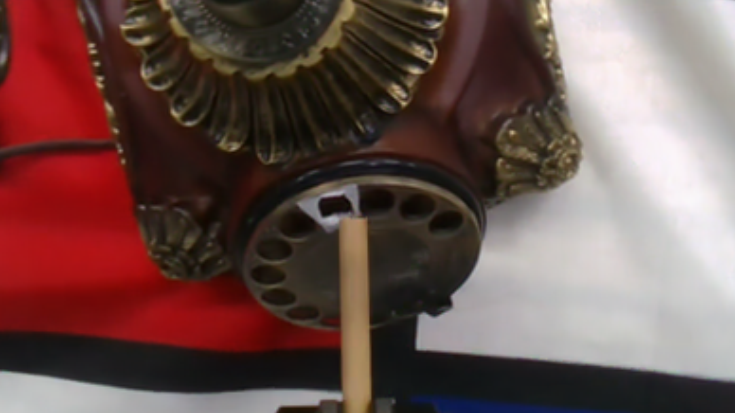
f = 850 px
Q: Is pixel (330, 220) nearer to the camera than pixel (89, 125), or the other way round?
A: pixel (330, 220)
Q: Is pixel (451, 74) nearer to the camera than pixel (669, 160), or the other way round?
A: pixel (451, 74)
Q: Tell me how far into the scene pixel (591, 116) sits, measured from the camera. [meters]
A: 0.364
